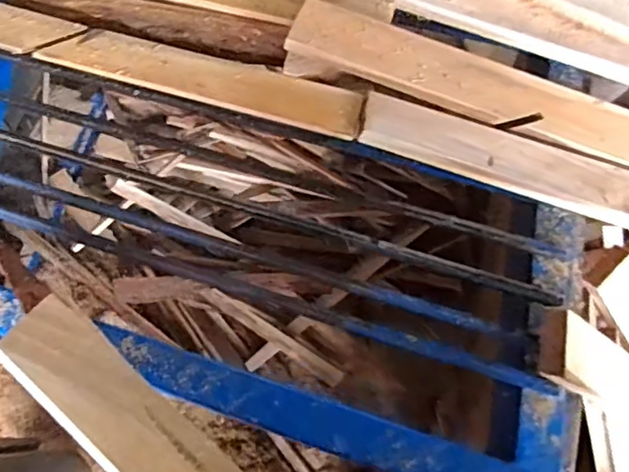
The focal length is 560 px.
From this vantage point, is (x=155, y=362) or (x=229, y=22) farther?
(x=229, y=22)

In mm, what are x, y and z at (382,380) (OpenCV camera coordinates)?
(137, 317, 1382)

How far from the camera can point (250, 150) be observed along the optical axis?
1.262 meters

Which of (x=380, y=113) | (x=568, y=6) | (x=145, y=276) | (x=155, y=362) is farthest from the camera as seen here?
(x=145, y=276)

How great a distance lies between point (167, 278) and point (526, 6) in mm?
939

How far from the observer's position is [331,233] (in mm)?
1322

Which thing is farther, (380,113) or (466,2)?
(466,2)

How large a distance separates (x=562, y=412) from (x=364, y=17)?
406 millimetres

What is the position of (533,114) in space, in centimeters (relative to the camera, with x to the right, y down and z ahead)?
(21.3, -12.6, 60.5)

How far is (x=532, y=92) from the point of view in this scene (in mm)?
608

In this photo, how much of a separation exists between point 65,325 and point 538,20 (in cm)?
59.0

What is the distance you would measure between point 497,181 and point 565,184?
0.062 m

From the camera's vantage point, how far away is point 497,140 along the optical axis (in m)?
0.590

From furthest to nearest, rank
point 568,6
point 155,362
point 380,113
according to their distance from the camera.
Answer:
point 568,6 > point 380,113 > point 155,362

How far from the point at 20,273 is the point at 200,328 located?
0.853 metres

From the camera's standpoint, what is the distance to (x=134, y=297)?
4.153ft

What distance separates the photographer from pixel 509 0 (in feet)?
2.168

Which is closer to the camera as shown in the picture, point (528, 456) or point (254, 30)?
point (528, 456)

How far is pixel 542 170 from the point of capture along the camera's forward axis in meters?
0.591

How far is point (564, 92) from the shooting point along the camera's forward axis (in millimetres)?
614

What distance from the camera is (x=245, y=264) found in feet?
4.401

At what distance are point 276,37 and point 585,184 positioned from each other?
336 mm

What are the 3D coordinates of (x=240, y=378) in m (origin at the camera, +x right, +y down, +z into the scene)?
(-0.069, 0.122, 0.510)
